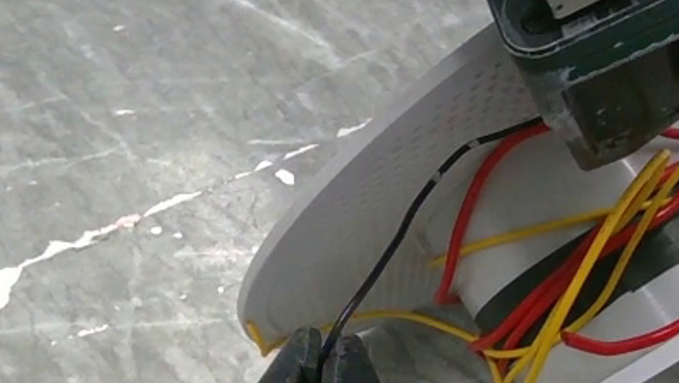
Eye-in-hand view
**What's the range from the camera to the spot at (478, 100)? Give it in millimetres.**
159

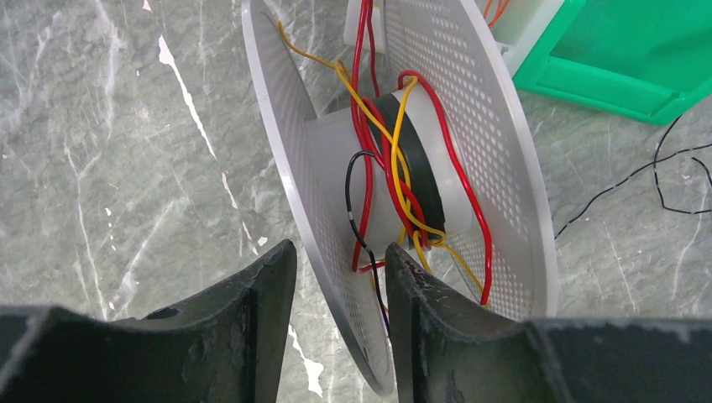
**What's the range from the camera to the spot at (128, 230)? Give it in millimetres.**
300

